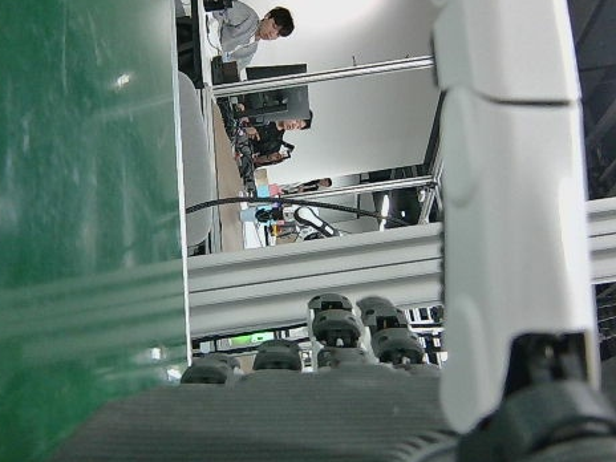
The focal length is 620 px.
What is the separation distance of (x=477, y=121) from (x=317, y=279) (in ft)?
1.404

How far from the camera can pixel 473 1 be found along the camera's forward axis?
0.072m

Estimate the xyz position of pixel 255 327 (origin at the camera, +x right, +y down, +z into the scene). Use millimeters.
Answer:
(-42, 77, 494)

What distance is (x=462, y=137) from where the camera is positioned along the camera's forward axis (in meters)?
0.071

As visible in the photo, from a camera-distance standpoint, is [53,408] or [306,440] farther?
[53,408]

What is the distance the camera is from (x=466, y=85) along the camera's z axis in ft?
0.235

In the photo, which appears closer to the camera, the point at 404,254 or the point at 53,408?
the point at 53,408

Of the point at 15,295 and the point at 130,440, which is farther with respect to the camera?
the point at 15,295

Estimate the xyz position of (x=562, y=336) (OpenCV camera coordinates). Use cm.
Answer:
(2.5, 1.0, 6.3)

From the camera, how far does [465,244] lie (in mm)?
69

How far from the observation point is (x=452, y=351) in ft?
0.230

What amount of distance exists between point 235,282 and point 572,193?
0.437 metres

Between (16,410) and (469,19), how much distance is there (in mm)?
129

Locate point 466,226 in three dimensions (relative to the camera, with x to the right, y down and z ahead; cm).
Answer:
(1.8, -0.1, 6.9)

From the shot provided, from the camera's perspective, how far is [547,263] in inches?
2.53

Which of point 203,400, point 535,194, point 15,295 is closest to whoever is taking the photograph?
point 535,194

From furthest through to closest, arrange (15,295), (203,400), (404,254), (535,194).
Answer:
(404,254), (15,295), (203,400), (535,194)

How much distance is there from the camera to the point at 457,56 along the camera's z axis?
0.074m

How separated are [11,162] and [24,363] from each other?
50mm

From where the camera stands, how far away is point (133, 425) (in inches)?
3.24

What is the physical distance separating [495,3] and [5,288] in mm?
126

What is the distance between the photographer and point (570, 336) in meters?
0.063
